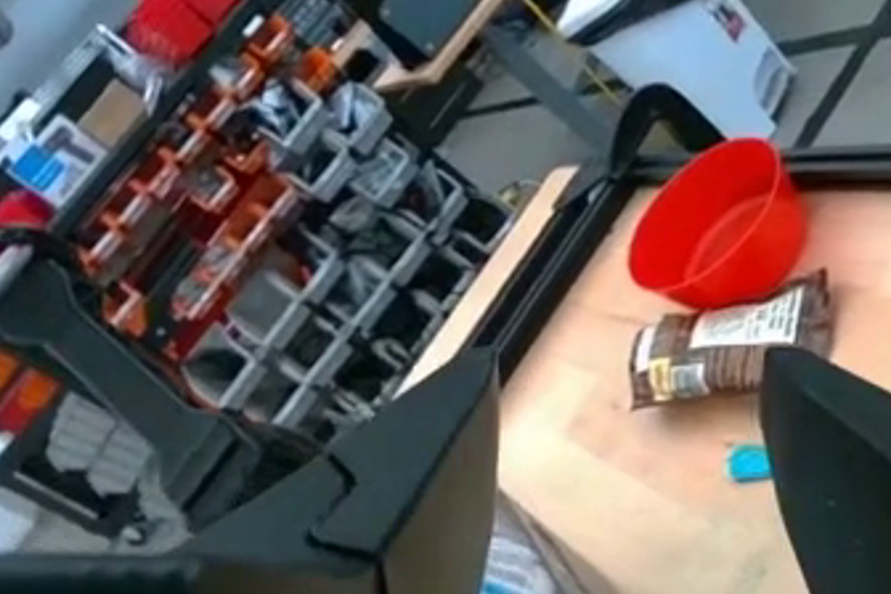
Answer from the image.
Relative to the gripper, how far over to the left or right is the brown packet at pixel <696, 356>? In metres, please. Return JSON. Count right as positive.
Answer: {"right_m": 0.073}
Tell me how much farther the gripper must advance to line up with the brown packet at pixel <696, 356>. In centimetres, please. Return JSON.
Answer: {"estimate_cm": 32.6}
